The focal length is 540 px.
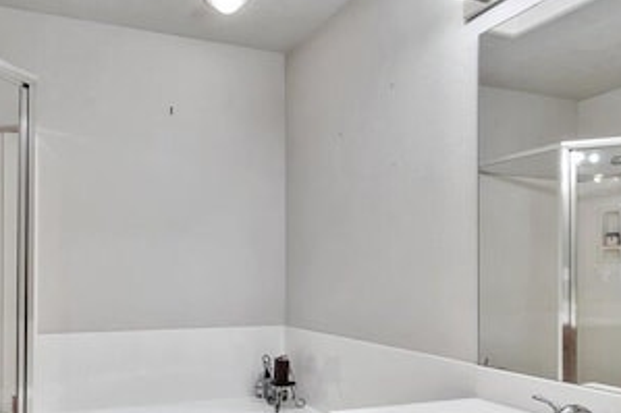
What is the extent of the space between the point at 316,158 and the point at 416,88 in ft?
2.42

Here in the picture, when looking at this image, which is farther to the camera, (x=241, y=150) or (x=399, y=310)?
(x=241, y=150)

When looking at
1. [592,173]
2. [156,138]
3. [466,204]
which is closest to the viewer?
[592,173]

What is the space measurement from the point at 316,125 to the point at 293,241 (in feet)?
2.01

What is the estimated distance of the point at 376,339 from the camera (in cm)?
223

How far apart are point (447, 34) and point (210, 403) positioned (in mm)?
1959

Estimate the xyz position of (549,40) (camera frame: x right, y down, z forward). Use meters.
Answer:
(0.68, -0.46, 1.75)

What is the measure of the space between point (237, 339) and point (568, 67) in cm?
189

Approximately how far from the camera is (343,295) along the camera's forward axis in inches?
97.1

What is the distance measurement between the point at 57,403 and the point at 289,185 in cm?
162

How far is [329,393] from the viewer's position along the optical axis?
2.46 metres

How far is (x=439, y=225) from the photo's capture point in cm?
200

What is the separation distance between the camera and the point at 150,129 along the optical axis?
2.72 metres

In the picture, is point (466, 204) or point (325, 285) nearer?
point (466, 204)

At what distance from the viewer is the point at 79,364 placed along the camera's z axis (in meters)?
2.37

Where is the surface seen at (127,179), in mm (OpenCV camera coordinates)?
(-920, -124, 2630)

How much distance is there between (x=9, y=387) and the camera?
1957mm

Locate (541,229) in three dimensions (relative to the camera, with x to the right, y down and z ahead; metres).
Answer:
(0.67, 0.08, 1.71)

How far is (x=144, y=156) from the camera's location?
8.81 feet

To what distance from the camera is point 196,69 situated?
9.43 feet

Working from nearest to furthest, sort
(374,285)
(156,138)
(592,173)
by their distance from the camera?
(592,173) < (374,285) < (156,138)

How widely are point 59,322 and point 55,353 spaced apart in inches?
5.8

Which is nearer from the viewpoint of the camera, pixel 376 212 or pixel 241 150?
pixel 376 212
